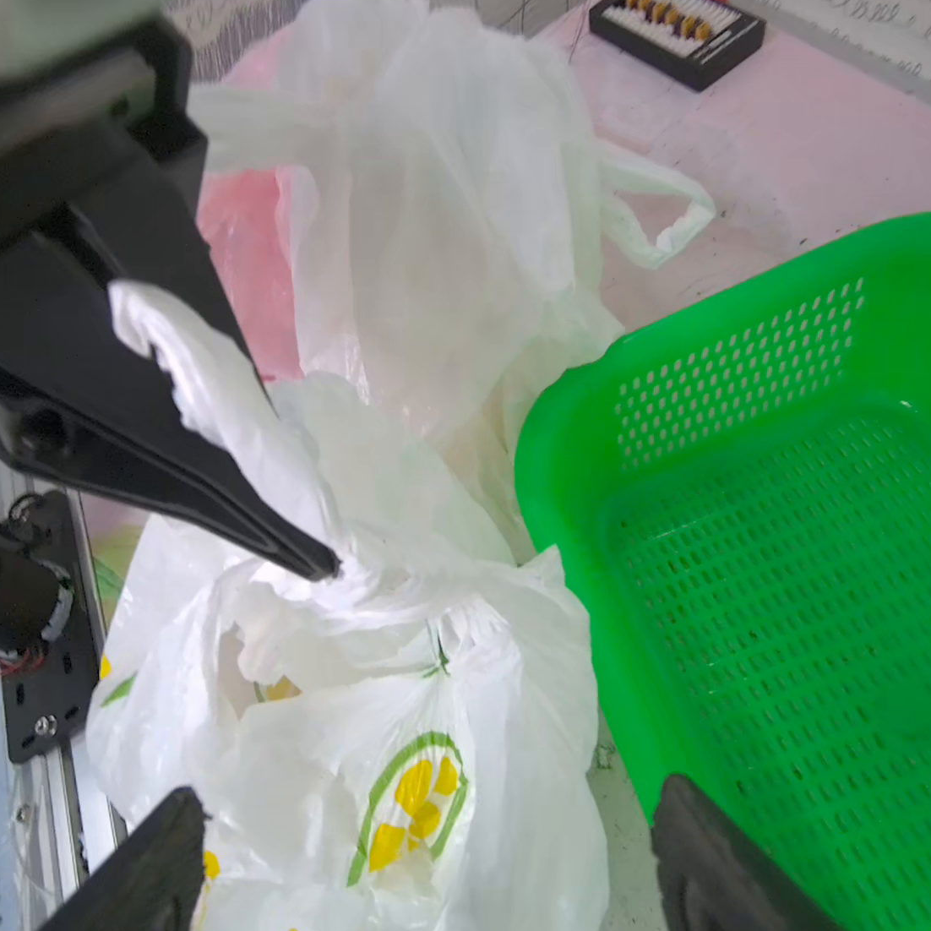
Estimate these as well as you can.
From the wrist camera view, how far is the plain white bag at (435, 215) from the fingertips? About 19.3cm.
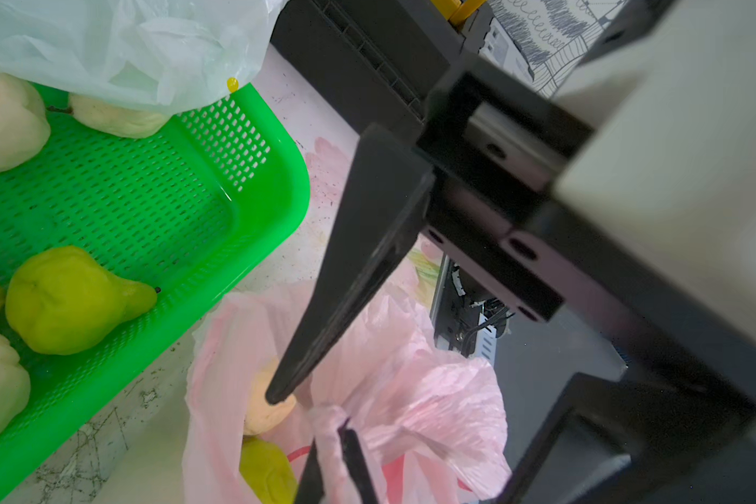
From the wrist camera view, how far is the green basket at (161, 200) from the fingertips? About 32.2cm.
